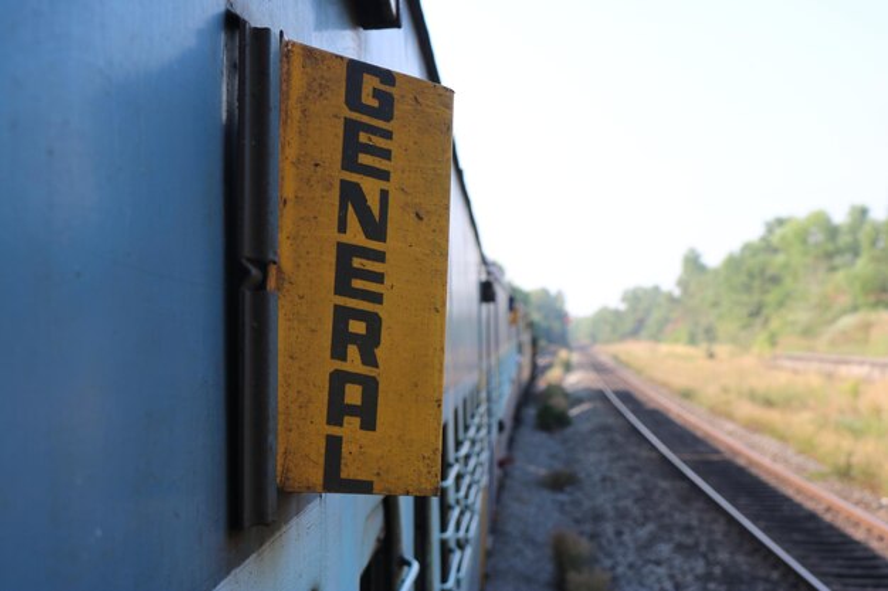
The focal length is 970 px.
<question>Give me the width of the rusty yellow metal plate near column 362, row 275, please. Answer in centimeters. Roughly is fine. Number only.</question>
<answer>19</answer>
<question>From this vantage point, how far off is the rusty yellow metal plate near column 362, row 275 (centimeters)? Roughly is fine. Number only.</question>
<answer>108</answer>
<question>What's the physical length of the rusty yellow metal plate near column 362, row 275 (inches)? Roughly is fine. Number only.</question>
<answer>19</answer>
